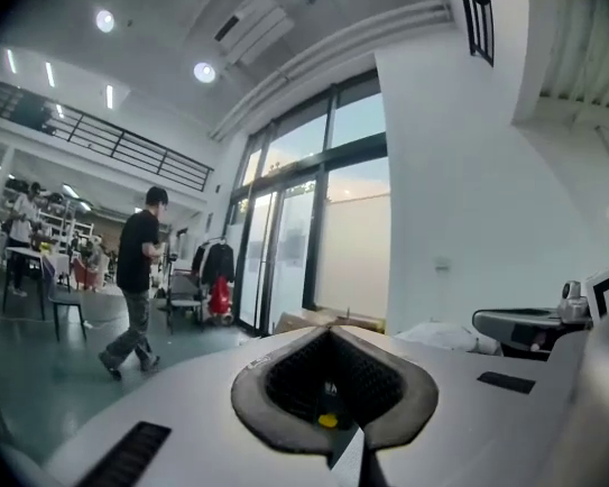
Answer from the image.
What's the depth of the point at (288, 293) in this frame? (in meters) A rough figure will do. 2.18 m
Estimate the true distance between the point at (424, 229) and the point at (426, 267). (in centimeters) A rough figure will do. 28 cm
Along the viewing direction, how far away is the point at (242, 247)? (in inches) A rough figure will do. 121 in
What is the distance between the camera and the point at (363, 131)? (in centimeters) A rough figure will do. 201 cm
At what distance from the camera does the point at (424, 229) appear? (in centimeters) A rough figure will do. 106 cm
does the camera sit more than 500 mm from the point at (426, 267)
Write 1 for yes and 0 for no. 1
